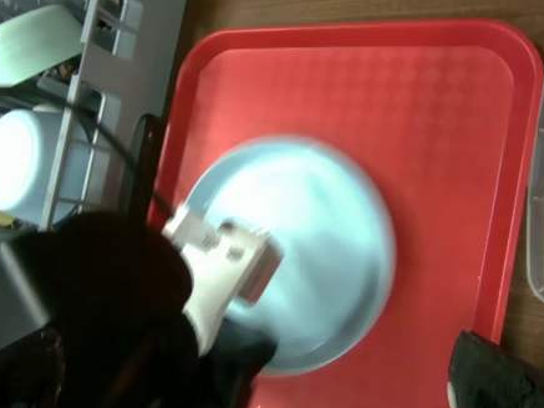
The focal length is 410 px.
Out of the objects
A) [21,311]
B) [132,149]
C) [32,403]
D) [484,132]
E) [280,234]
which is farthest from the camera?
[132,149]

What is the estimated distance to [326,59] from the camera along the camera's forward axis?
34.6 centimetres

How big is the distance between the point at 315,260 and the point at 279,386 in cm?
10.6

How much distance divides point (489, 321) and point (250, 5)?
13.17 inches

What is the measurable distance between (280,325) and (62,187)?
21.4 centimetres

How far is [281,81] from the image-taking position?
360mm

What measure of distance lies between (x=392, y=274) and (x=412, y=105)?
13.0 centimetres

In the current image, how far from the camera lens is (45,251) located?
0.129m

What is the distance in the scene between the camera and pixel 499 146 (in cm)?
28.7

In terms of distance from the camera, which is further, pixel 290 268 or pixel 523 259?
pixel 290 268

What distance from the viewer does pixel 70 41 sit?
0.349 meters

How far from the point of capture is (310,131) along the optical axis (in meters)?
0.343

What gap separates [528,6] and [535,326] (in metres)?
0.222

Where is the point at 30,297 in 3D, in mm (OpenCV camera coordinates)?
(-70, 27, 114)

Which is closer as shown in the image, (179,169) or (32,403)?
(32,403)

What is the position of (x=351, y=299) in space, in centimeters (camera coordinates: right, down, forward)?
(5.9, 7.1, 30.4)

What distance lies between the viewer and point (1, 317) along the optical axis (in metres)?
0.120

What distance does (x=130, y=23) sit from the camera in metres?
0.363

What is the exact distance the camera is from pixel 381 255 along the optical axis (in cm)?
29.8

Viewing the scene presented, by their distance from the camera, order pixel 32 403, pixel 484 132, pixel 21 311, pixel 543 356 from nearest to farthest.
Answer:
pixel 32 403 < pixel 21 311 < pixel 543 356 < pixel 484 132

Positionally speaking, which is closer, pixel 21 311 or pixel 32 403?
pixel 32 403

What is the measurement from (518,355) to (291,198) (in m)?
0.189

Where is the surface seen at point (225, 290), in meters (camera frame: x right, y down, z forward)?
(-0.024, 0.046, 0.213)
